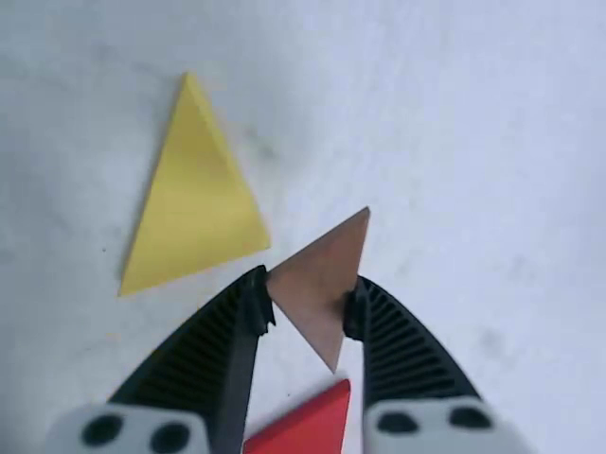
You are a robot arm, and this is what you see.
does the camera sit more than 6 centimetres from the yellow triangle @ column 194, row 194 Answer: Yes.
The spot at column 258, row 381 closer than 30 centimetres to the lens? Answer: Yes.
the depth at the small brown triangle @ column 322, row 274, in cm? Reply in plain English. Answer: The small brown triangle @ column 322, row 274 sits about 12.0 centimetres away.
Of the two, the spot at column 385, row 265 and the spot at column 258, row 410, which is closest to the camera? Reply in plain English. Answer: Should be the spot at column 385, row 265.
Quick one: depth of the spot at column 442, row 104, in cm? Reply in plain English. Answer: Close to 14.2 centimetres.
Which object, the spot at column 416, row 256 or the spot at column 87, row 38, has more distance to the camera? Reply in plain English. Answer: It's the spot at column 416, row 256.
I need the actual distance from the yellow triangle @ column 194, row 194 to the small brown triangle @ column 322, row 274, not the on-screen one. I need it in cm. Reply in plain English. Answer: About 5.8 centimetres apart.
